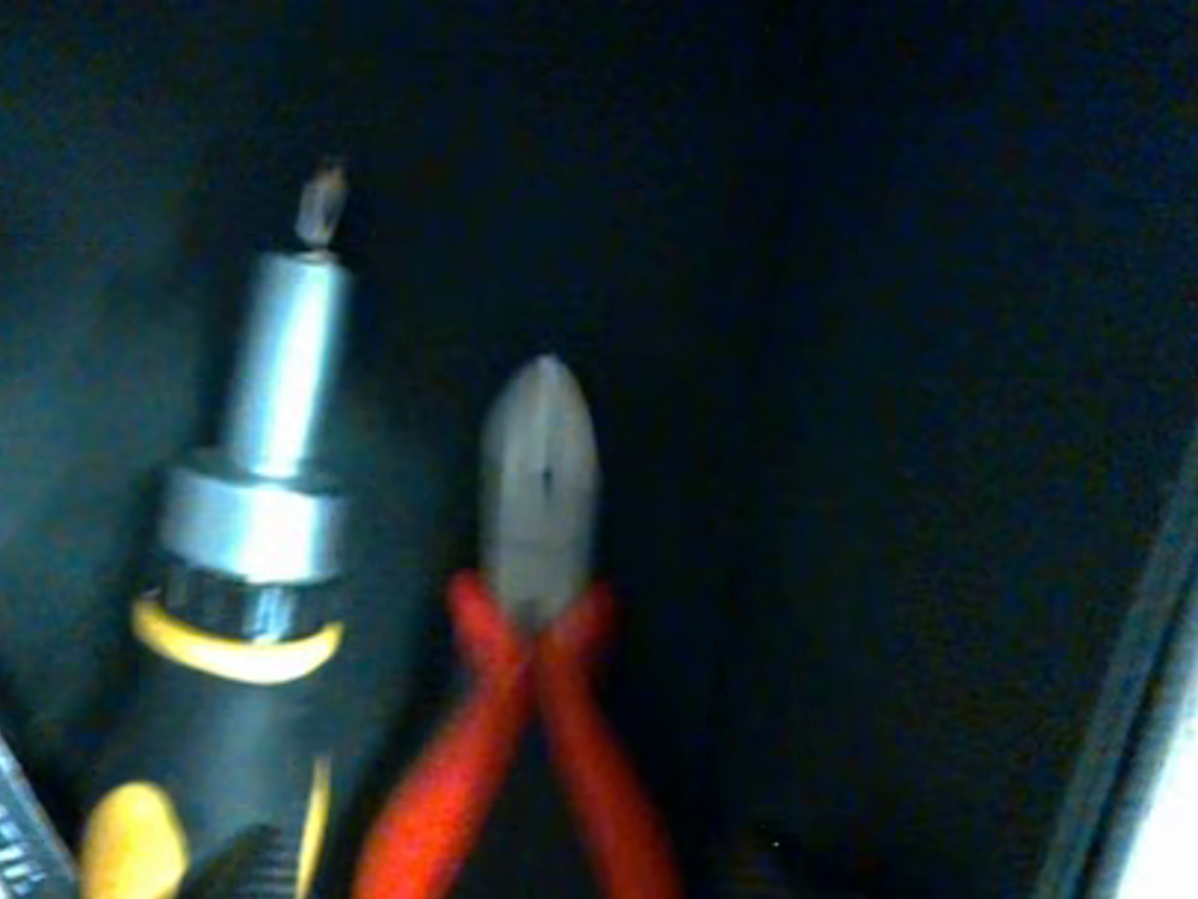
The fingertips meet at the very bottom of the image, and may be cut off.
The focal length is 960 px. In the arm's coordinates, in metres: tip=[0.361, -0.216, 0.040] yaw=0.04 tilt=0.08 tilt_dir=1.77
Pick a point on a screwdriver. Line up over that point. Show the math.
Screwdriver: at (211, 782)
Where the gripper would land: (517, 665)
Offset right in the picture ≈ -0.037 m
Offset up in the picture ≈ -0.006 m
Picture right, in the arm's axes = (cos(yaw), sin(yaw)) = (cos(0.04), sin(0.04)) = (0.999, 0.040)
Picture up, in the arm's axes = (-sin(yaw), cos(yaw)) = (-0.040, 0.999)
Move = offset right · picture right + offset up · picture up = -0.037 · (0.999, 0.040) + (-0.006) · (-0.040, 0.999) = (-0.037, -0.007) m
New position = tip + move = (0.361, -0.216) + (-0.037, -0.007) = (0.324, -0.223) m
Distance to move = √((-0.037)² + (-0.007)²) = 0.038 m
Lined up before the move (within 0.02 m)? 0.038 ≥ 0.02, so no
